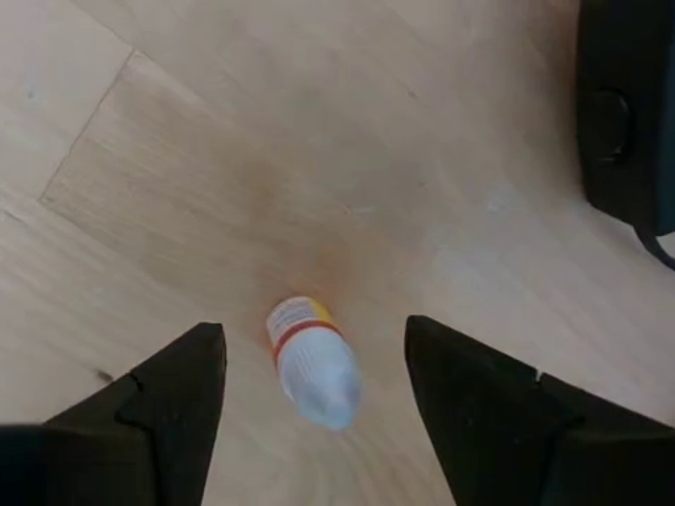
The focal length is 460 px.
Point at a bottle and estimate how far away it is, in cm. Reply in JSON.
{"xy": [314, 353], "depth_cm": 10.7}
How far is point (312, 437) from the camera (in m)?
0.149
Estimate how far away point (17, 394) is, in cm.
13.4
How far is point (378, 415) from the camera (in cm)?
14.9
